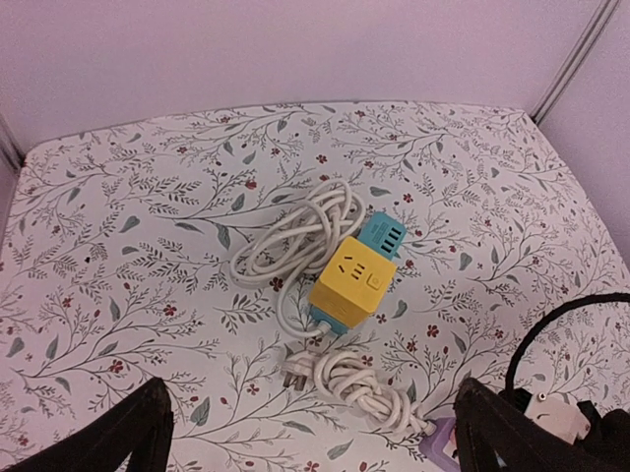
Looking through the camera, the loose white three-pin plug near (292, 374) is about 13.1in away.
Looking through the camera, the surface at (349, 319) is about 12.6in away.
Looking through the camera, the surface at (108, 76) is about 15.9in away.
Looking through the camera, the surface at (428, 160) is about 21.2in away.
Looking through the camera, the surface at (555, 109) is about 27.0in away.
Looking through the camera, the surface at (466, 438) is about 3.2in away.
